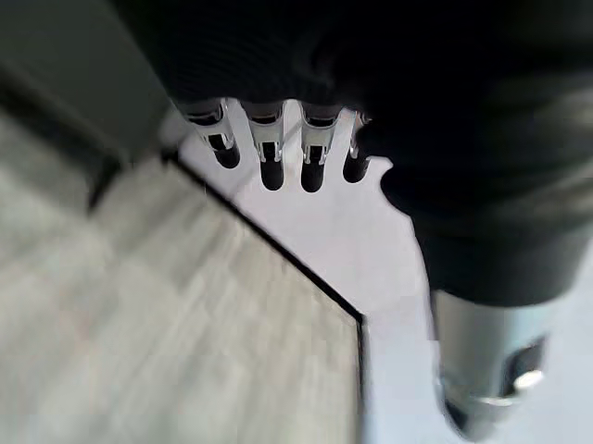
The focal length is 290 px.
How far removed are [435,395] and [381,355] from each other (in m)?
0.22

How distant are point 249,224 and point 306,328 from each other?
16.67 inches

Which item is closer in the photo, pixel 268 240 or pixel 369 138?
pixel 369 138

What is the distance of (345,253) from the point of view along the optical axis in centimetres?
105.7

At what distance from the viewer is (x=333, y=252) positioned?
1.06m

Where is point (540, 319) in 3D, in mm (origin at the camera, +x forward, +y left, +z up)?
(83, -70, -24)

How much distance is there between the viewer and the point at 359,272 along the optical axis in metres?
1.10

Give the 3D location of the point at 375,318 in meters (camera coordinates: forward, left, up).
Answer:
(1.148, -0.293, -0.320)

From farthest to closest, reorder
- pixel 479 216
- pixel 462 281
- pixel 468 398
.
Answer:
pixel 468 398 → pixel 462 281 → pixel 479 216

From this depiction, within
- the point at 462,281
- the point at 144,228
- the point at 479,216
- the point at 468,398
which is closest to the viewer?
the point at 479,216

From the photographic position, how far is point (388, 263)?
1.06 meters

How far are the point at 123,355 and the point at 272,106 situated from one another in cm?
61.3

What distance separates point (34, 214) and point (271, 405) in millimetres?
683

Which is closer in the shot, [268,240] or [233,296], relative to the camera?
[233,296]

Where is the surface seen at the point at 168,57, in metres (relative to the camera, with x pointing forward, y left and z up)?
(0.070, 0.033, 0.045)

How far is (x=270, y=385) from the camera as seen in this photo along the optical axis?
77.1cm

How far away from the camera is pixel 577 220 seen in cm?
6.7

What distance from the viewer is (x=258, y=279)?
0.95 metres

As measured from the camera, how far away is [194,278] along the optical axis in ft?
2.49

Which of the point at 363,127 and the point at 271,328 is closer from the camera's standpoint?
the point at 363,127

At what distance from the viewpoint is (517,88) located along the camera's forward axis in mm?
45

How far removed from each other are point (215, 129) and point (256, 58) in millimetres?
73

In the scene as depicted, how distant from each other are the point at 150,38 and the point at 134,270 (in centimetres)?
68.9
